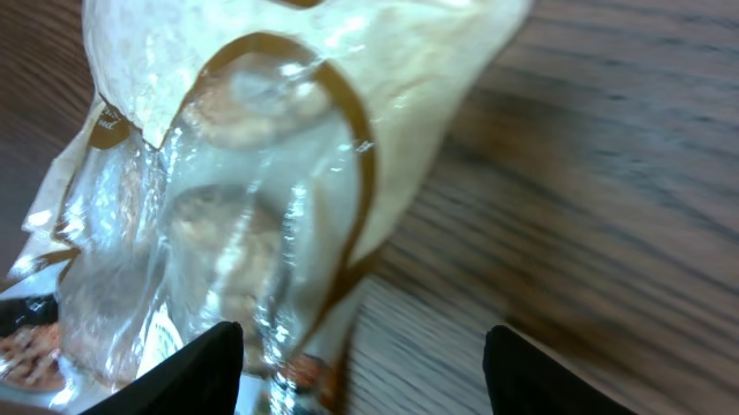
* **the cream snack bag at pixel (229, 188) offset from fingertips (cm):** left: 4.5, up: 2.6 and forward: 4.1
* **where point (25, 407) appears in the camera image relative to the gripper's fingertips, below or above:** below
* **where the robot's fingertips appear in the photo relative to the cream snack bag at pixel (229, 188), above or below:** below
